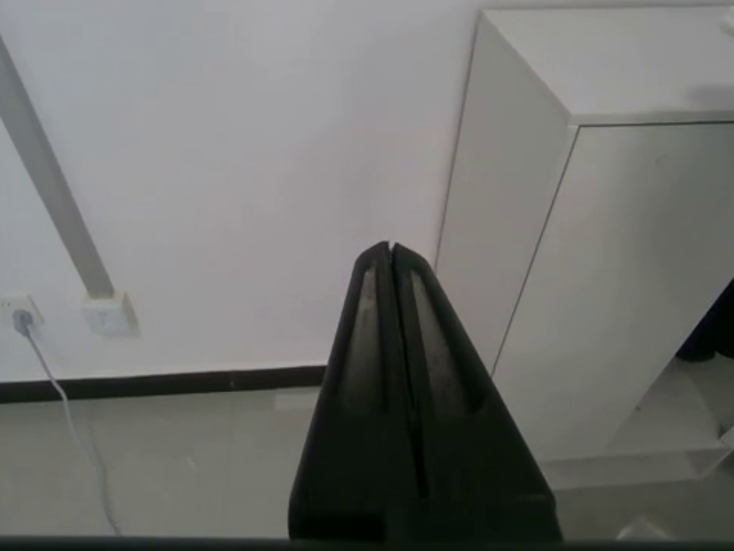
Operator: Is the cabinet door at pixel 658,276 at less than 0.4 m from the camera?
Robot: Nope.
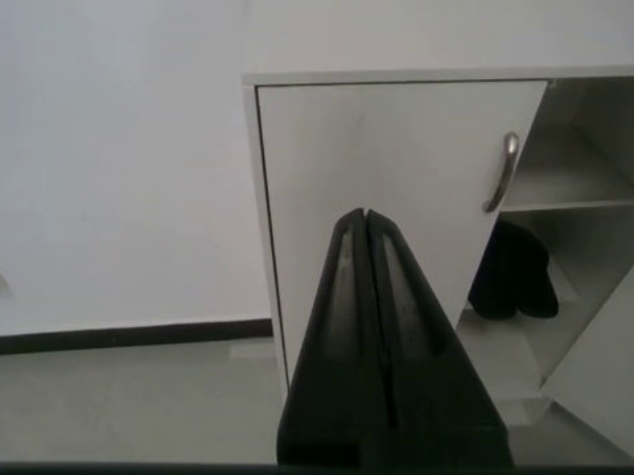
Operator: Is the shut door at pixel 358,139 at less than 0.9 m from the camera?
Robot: Yep.
